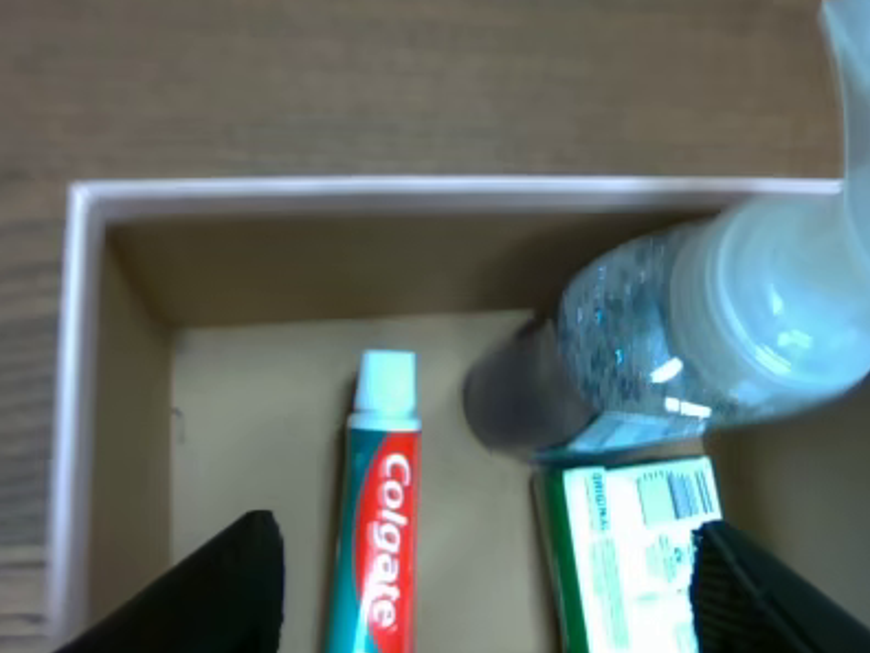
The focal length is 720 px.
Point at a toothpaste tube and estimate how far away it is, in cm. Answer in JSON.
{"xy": [372, 592], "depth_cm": 19.5}
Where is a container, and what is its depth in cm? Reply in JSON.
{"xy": [240, 280], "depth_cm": 19.2}
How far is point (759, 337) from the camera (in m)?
0.132
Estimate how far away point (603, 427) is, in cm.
16.8
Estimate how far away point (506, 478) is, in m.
0.240
